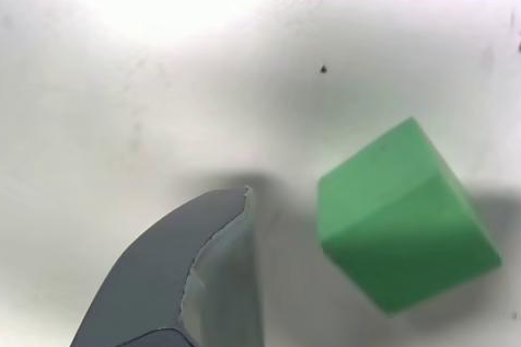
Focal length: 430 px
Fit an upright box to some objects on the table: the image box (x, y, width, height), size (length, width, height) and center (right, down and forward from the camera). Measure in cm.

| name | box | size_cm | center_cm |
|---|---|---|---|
| green cube | [317, 119, 184, 193] | [3.9, 3.5, 4.5] | [4.5, 1.1, 13.9] |

